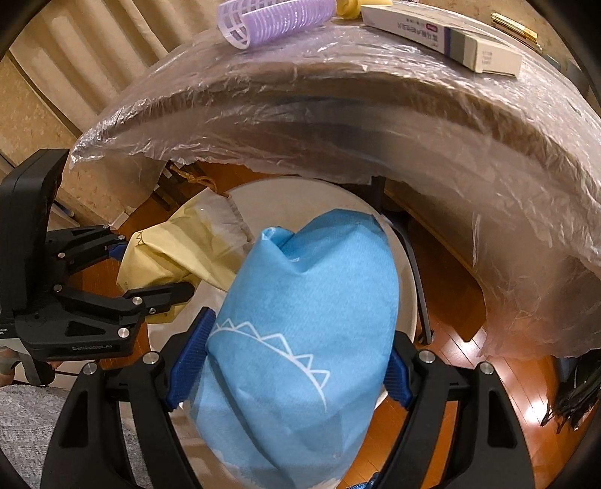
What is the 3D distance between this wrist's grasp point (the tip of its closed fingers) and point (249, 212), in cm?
14.4

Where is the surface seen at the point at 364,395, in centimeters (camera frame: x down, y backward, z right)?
(5.2, -6.9, 2.7)

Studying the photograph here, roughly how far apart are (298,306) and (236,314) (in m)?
0.03

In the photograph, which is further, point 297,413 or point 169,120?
point 169,120

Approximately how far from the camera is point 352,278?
0.273 feet

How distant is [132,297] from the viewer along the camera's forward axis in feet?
0.43

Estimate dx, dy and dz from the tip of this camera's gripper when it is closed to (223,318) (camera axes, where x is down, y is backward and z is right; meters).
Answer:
(-0.010, 0.041, -0.028)

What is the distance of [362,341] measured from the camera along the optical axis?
0.244 feet

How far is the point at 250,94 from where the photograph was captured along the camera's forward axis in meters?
0.08

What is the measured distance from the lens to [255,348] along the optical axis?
74mm

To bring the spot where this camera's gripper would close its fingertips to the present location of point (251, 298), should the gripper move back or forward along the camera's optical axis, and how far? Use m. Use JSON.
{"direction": "back", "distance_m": 0.045}

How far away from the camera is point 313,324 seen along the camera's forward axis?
0.247ft

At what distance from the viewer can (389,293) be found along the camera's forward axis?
0.273 feet

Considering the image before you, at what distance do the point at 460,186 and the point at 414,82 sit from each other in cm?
4.0

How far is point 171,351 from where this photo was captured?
0.243ft

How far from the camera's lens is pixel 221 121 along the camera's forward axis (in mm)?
96

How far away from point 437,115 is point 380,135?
2.3 cm

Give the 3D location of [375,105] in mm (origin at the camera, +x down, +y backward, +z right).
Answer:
(-50, -64, 29)

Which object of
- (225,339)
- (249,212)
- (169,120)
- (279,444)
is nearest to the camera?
(279,444)

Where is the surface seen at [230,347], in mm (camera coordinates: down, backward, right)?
(34, -77, -22)

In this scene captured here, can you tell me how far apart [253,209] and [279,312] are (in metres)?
0.18

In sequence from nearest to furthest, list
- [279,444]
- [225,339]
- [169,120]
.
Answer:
1. [279,444]
2. [225,339]
3. [169,120]

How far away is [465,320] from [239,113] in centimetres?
106.3

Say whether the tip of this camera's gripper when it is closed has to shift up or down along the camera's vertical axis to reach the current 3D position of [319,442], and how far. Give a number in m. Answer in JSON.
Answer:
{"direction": "down", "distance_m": 0.029}

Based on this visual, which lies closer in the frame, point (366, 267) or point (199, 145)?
point (366, 267)
